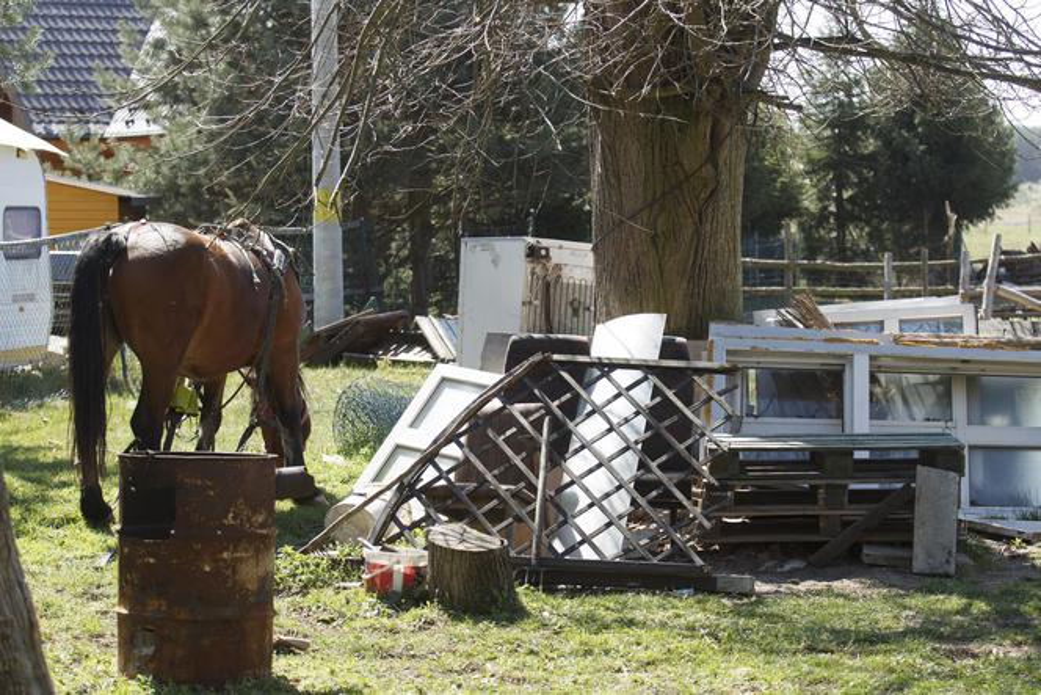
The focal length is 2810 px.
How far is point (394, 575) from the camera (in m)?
14.852
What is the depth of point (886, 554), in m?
17.453
